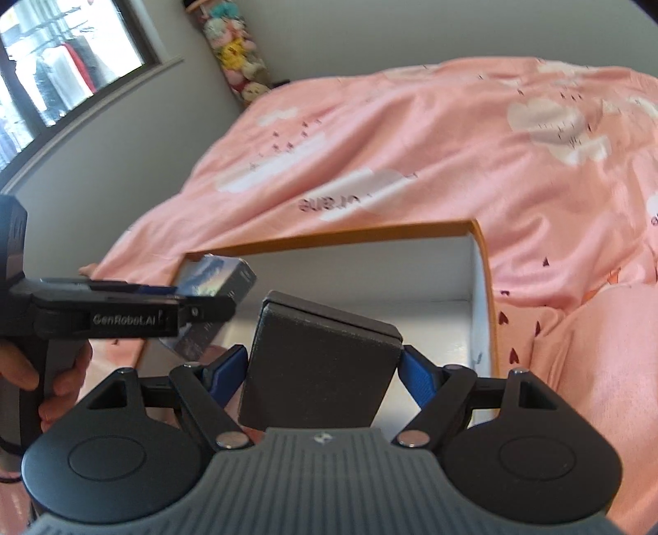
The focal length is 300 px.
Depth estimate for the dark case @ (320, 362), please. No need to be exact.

12 cm

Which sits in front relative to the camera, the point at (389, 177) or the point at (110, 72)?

the point at (389, 177)

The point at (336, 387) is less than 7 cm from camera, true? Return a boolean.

false

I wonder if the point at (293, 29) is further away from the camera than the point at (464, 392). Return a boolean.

true

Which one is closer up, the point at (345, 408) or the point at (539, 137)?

the point at (345, 408)

